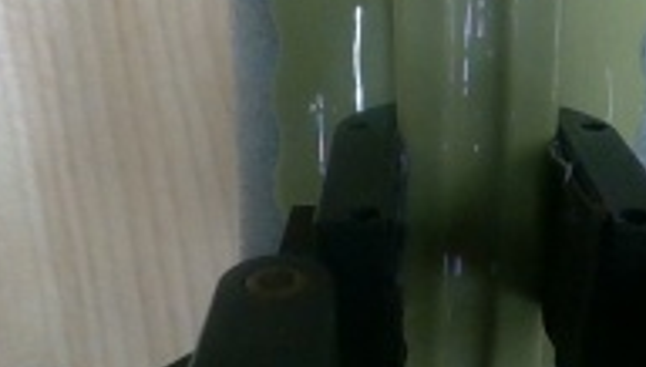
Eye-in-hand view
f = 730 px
### Depth reading at the spot at pixel [193, 267]?
A) 21.2 cm
B) 60.3 cm
C) 35.8 cm
D) 101.6 cm
A)

### how far away is the spot at pixel [173, 69] from the camera in this shot
A) 19.7 cm
B) 13.1 cm
C) 8.7 cm
D) 29.7 cm
A)

### Measure how far the spot at pixel [193, 267] and the spot at pixel [8, 250] are from each other.
A) 19.0 cm
B) 7.5 cm
C) 4.7 cm
D) 11.9 cm
C)

### What distance is the spot at pixel [233, 203] from the camera at?
A) 21.2 cm
B) 11.7 cm
A)

### Roughly how far is the spot at pixel [173, 69] from the spot at pixel [233, 203] in the actual scene?
A) 6.9 cm
B) 4.1 cm
B)

### How far apart are the spot at pixel [186, 271] and the spot at pixel [486, 85] in real space, point to point?
A) 6.5 cm
B) 3.0 cm
C) 13.9 cm
D) 1.4 cm
C)

### is the camera less than 20 cm away from the spot at pixel [486, 85]
A) No
B) Yes
B)

### closer one? the spot at pixel [489, 284] / the spot at pixel [186, 271]
A) the spot at pixel [489, 284]
B) the spot at pixel [186, 271]
A)

